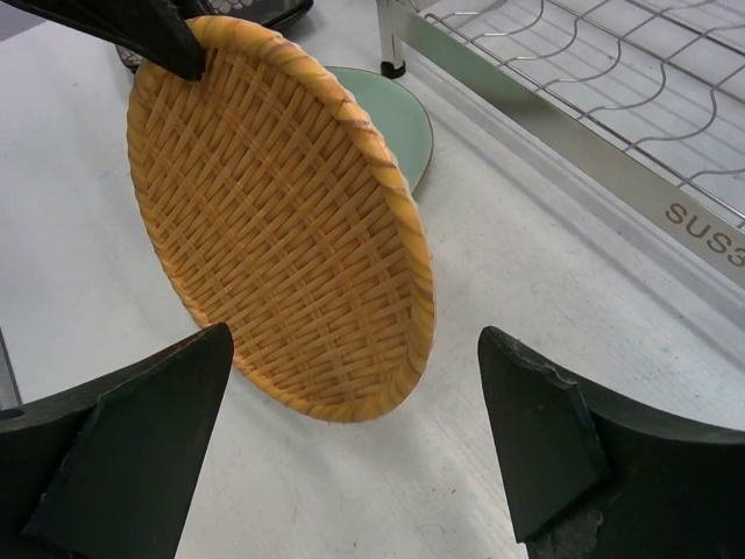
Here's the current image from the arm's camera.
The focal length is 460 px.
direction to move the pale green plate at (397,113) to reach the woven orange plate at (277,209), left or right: left
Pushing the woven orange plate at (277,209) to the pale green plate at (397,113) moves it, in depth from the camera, farther
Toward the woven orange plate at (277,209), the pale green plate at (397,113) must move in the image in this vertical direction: down.
